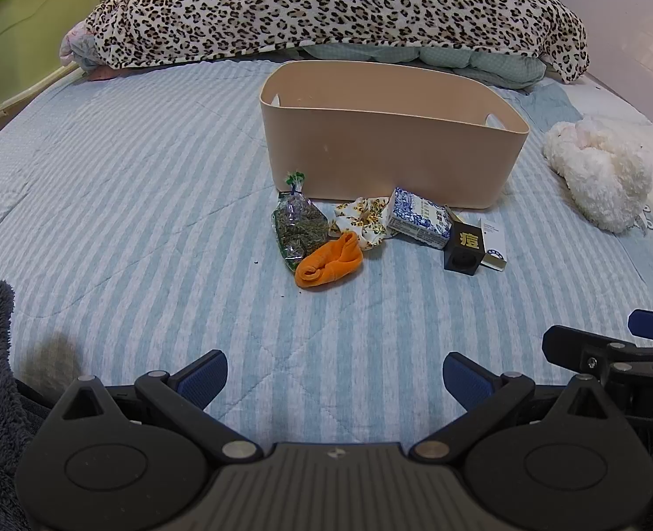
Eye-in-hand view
Could you estimate how far point (480, 60) is from the camera? 0.69 m
how about point (87, 231), is it farther than 0.1 m from the camera yep
Is a beige bin visible? yep
Looking at this photo, what's the depth of the orange sock? 0.28 m
Where in the image can you see a black cube? (465, 248)
